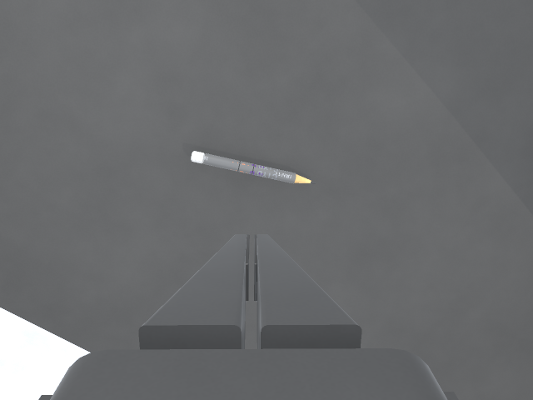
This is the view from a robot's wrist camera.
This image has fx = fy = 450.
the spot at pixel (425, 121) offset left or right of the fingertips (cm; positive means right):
12
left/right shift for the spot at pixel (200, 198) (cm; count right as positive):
-4
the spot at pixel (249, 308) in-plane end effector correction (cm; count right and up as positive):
[0, -11]
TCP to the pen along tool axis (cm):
13
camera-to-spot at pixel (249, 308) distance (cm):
34
